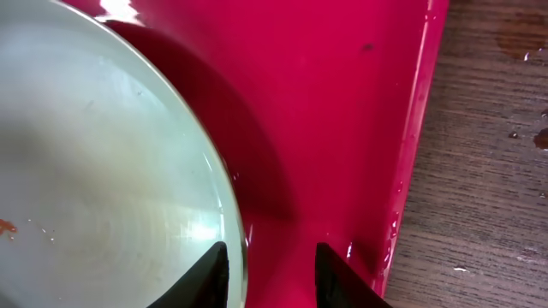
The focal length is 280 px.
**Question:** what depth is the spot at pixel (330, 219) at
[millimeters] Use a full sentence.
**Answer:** The spot at pixel (330, 219) sits 110 mm from the camera.

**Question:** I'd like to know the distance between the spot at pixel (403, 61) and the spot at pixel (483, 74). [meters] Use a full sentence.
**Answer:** As the crow flies, the spot at pixel (403, 61) to the spot at pixel (483, 74) is 0.026 m.

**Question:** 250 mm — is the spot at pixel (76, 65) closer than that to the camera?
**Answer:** Yep

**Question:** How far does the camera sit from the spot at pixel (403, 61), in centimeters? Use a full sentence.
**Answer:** From the viewpoint of this photo, the spot at pixel (403, 61) is 9.2 cm away.

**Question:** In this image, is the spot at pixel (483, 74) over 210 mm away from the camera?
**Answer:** Nope

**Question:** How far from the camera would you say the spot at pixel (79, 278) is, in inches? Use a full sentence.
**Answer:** From where the picture was taken, the spot at pixel (79, 278) is about 5.4 in away.

